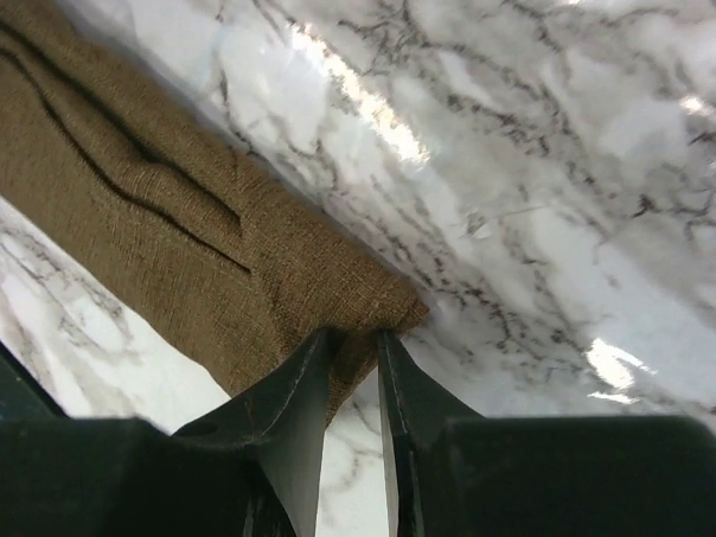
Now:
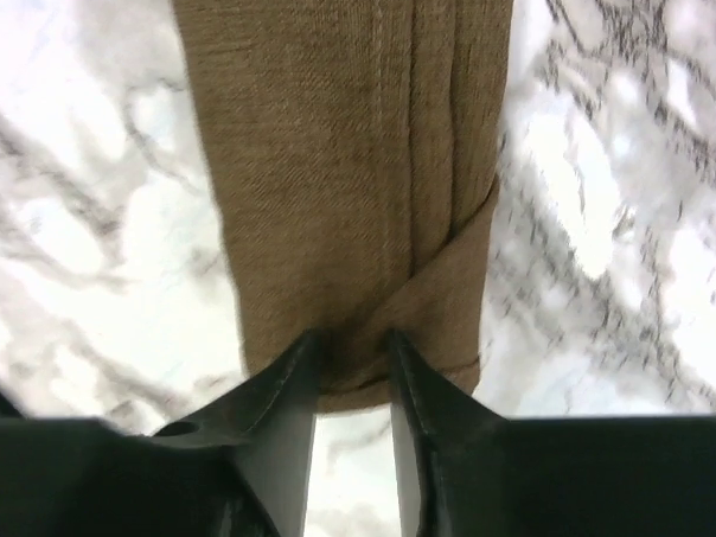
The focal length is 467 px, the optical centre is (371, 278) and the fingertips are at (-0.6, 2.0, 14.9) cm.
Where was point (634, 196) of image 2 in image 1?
[470, 190]
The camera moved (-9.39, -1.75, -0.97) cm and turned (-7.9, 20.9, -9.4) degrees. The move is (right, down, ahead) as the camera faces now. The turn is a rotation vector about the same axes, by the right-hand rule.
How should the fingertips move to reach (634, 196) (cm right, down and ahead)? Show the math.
Match in image 1: (470, 190)
Lens distortion: small
Without the rotation = (470, 190) rotated by (7.9, -20.9, 9.4) degrees = (317, 126)
Disparity in x = 317 - 634 = -317 px
Pixels from centre = 317 - 371 = -54 px
Depth = (focal length * move right - pixels from centre * move ahead) / disparity = (467 * (-9.39) - (-54) * (-0.97)) / (-317) = (-4385.13 - 52.38) / (-317) = -4437.51 / (-317) = 14.0 cm
Right of the camera = (x - centre x) * depth / focal length = (634 - 371) * 14.0 / 467 = 7.9 cm
Down from the camera = (y - centre y) * depth / focal length = (196 - 278) * 14.0 / 467 = -2.5 cm
Offset = (right, down, depth) - fingertips = (7.9, -2.5, 14.0) - (-0.6, 2.0, 14.9) = (8.5, -4.5, -0.9) cm
Would closing now pinch that exact spot? no
